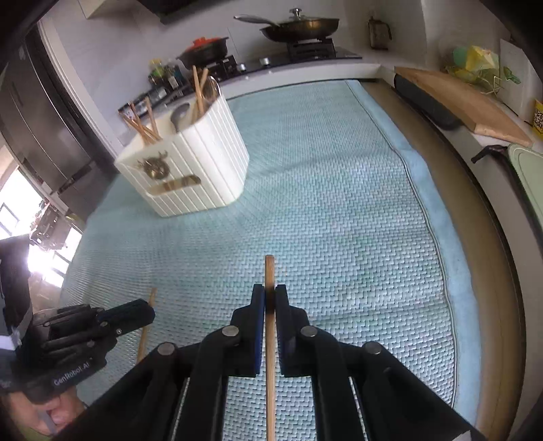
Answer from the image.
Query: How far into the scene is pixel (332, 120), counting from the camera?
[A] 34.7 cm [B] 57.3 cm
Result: A
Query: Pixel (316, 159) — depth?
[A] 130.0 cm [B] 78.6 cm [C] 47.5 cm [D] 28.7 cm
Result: D
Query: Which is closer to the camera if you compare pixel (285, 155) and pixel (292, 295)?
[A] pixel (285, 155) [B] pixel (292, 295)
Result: B
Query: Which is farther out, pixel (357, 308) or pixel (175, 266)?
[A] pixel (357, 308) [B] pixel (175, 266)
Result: B
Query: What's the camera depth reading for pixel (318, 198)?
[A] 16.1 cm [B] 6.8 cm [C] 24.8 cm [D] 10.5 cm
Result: C
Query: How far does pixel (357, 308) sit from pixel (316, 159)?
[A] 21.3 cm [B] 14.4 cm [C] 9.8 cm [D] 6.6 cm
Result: A
